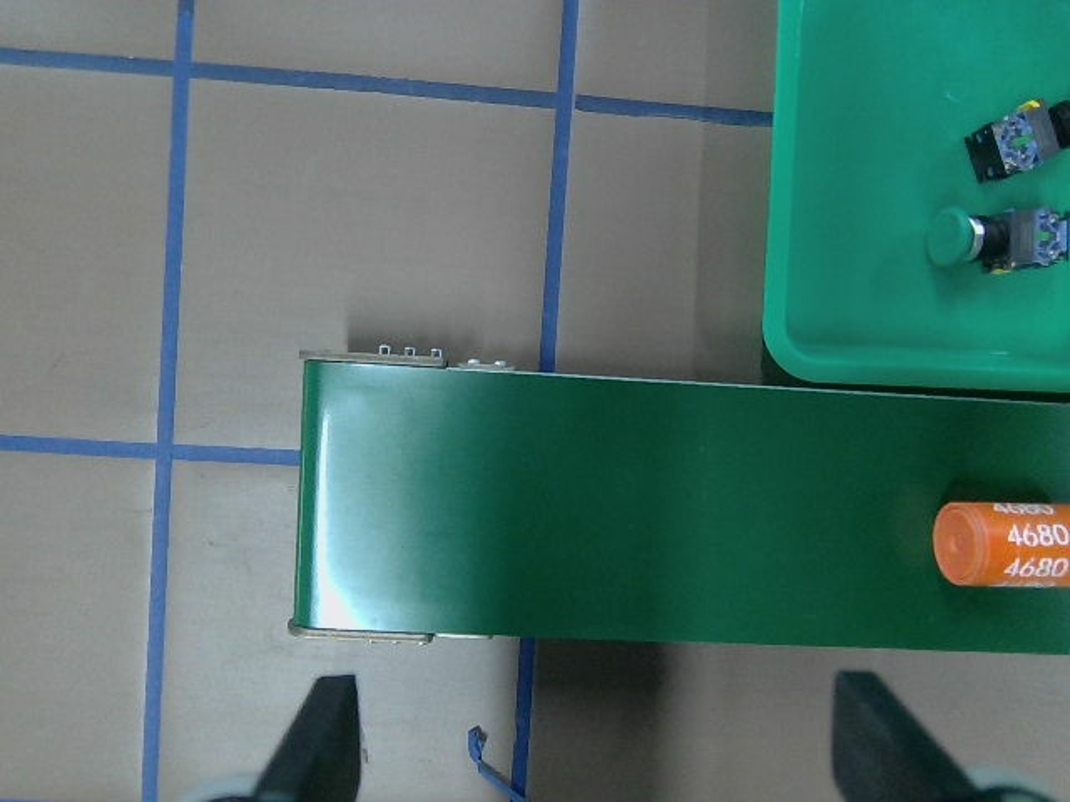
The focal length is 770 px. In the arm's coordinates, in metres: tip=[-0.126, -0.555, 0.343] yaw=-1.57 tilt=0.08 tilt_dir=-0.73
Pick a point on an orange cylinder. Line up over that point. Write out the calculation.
Orange cylinder: pixel (987, 543)
Spot straight below the gripper: (536, 484)
Offset right in the picture ≈ 0.243 m
Offset up in the picture ≈ -0.032 m
Picture right, in the arm's axes = (cos(yaw), sin(yaw)) = (cos(-1.57), sin(-1.57)) = (0.001, -1.000)
Picture up, in the arm's axes = (-sin(yaw), cos(yaw)) = (1.000, 0.001)
Move = offset right × picture right + offset up × picture up = 0.243 × (0.001, -1.000) + (-0.032) × (1.000, 0.001) = (-0.032, -0.243) m
Goal = tip + move = (-0.126, -0.555) + (-0.032, -0.243) = (-0.158, -0.798) m
Length of the move = √((-0.032)² + (-0.243)²) = 0.245 m
Lined up to begin with (within 0.02 m)? 0.245 ≥ 0.02, so no
